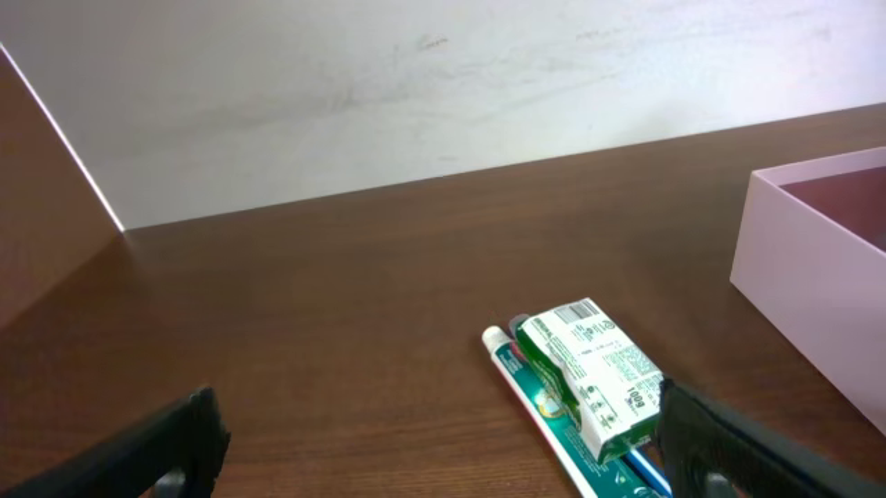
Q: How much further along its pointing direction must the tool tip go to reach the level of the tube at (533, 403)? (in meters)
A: 0.13 meters.
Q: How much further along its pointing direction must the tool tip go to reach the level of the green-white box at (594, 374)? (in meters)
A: 0.12 meters.
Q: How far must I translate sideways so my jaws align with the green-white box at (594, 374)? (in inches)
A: Right: 3 inches.
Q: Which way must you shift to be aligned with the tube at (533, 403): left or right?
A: Right.
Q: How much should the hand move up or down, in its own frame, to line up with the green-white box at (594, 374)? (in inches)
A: Down: 4 inches.
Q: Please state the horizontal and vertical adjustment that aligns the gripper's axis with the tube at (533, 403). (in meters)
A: Right: 0.05 meters, then down: 0.13 meters.
